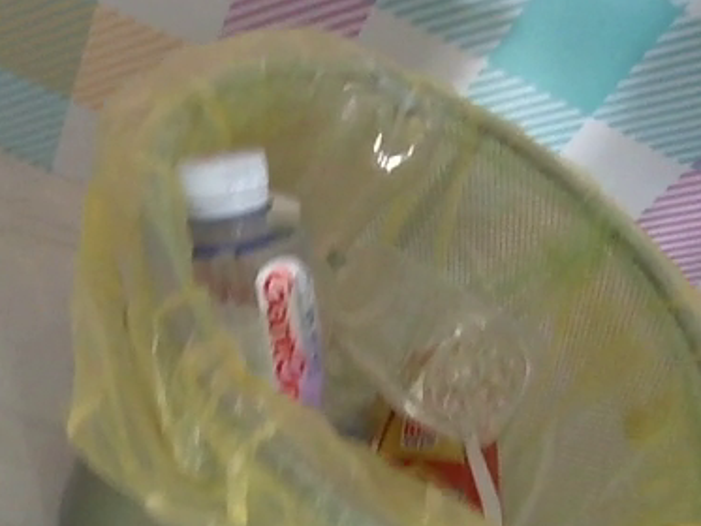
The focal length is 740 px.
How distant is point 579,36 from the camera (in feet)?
1.68

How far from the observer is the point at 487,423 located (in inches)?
12.50

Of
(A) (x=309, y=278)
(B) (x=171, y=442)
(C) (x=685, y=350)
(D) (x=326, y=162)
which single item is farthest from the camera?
(D) (x=326, y=162)

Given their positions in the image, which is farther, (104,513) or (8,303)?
(8,303)

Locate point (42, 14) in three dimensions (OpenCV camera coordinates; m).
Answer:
(-0.224, -0.182, 0.522)

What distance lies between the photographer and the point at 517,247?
1.372 ft

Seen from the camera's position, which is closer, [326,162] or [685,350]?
[685,350]

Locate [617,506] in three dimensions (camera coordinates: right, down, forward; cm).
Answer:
(11.8, 10.9, 33.8)

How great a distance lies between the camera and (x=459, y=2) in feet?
1.65

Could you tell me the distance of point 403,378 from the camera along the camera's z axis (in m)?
0.31

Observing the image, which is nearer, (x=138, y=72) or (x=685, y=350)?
(x=685, y=350)

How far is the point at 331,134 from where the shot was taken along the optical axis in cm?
37.7

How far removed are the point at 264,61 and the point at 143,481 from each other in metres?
0.18

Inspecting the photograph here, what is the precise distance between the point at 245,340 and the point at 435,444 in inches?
4.76

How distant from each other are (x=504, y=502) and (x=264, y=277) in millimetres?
234

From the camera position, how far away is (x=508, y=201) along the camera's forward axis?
411 mm

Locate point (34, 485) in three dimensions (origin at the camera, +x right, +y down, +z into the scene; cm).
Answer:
(-19.4, 13.7, 43.2)

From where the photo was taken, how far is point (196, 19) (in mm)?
519

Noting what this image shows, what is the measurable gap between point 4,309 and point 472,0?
1.261 feet

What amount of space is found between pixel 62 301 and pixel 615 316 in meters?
0.38

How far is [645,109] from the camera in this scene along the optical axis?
543 millimetres

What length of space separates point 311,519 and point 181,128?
0.475 ft

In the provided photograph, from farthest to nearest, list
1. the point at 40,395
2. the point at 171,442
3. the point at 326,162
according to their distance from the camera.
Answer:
1. the point at 40,395
2. the point at 326,162
3. the point at 171,442
